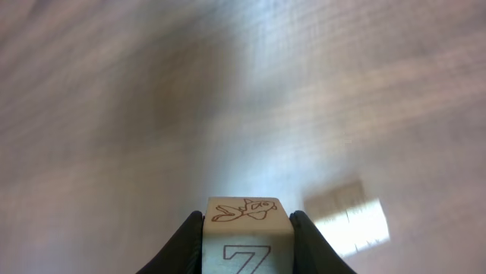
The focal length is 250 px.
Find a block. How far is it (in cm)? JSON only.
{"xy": [247, 228], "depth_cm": 7.4}
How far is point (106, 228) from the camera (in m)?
0.237
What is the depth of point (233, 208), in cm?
8.7
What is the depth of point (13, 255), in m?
0.240
